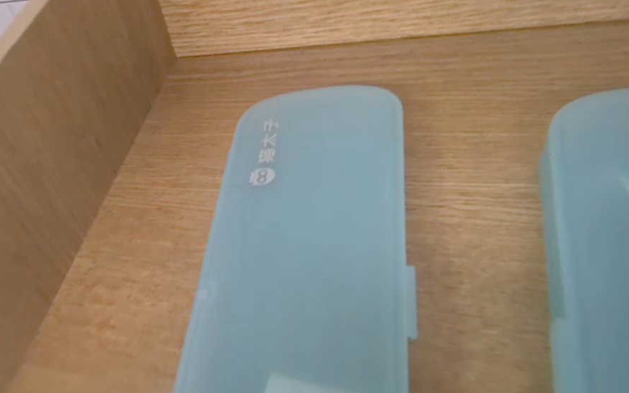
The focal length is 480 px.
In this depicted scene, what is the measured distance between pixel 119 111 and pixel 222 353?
149 millimetres

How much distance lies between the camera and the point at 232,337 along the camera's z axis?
0.485 feet

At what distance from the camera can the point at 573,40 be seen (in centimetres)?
25.2

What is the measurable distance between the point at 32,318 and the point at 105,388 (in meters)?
0.05

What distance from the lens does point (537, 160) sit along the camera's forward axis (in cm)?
20.8

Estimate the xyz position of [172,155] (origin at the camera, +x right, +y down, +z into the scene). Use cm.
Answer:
(-7.4, -1.8, 24.4)

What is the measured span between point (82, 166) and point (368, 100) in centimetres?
13.1

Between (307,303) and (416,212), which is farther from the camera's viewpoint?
(416,212)

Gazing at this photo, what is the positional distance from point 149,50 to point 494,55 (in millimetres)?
174

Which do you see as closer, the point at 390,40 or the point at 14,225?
the point at 14,225

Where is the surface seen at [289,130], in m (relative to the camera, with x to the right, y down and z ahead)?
(-0.013, -0.024, 0.212)

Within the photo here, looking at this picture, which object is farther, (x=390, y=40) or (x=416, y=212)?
(x=390, y=40)

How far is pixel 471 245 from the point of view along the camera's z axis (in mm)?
185

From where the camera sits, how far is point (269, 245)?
17.1 centimetres

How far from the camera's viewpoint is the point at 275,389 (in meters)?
0.13

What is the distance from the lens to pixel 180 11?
0.29m

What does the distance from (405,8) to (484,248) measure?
5.23 inches

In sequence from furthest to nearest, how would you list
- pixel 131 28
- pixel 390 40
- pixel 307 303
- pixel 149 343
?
pixel 390 40 > pixel 131 28 > pixel 149 343 > pixel 307 303

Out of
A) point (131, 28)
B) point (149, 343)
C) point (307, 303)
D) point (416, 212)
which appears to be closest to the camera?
point (307, 303)

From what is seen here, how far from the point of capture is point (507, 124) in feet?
0.73

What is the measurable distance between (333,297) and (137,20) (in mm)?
187

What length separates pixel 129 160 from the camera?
0.24 meters

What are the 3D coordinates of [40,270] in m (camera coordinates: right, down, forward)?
(-0.117, 0.028, 0.187)
